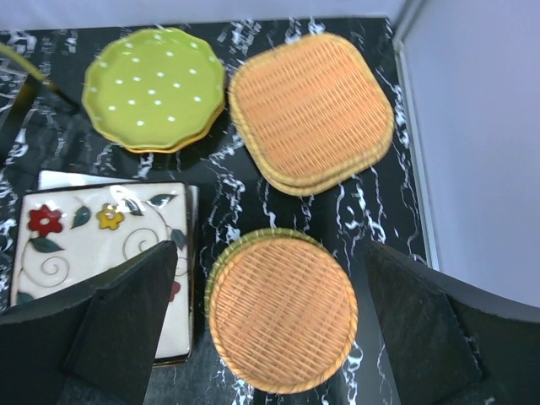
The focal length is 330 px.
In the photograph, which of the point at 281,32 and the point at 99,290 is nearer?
the point at 99,290

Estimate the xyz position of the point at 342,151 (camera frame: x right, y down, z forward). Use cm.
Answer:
(9.3, -7.4, 44.5)

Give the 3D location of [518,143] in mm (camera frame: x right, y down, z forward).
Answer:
(241, -62, 321)

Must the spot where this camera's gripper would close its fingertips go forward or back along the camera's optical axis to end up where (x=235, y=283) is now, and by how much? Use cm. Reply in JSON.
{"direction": "forward", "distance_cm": 27.3}

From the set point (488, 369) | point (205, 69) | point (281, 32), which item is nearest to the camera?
point (488, 369)

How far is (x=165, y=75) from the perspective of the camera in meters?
0.48

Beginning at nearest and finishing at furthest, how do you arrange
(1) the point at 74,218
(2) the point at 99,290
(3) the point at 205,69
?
1. (2) the point at 99,290
2. (1) the point at 74,218
3. (3) the point at 205,69

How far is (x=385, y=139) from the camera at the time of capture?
1.454ft

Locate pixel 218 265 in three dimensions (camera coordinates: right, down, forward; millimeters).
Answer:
(-71, 76, 423)

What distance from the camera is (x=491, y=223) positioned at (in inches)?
14.37

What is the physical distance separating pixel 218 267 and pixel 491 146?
347mm

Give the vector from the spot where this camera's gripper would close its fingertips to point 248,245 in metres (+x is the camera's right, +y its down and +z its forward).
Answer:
(-0.030, 0.032, 0.278)

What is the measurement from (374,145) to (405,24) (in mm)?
228

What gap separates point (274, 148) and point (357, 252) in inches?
7.10

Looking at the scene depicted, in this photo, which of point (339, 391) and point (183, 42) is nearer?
point (339, 391)

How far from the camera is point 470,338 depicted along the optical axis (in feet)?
0.23

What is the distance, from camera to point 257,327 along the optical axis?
0.41 meters

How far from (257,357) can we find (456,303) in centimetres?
36.2

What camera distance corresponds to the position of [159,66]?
1.574ft

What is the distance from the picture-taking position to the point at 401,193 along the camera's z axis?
1.533 ft

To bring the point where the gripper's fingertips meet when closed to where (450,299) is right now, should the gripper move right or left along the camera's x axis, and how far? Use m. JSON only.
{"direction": "right", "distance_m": 0.045}

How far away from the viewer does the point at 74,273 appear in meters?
0.39

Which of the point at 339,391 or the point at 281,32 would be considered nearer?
the point at 339,391

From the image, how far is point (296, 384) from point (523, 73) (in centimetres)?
39.8

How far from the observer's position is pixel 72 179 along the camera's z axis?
0.43 m

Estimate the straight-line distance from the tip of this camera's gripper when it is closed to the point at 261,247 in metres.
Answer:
0.28

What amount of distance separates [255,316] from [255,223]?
0.403ft
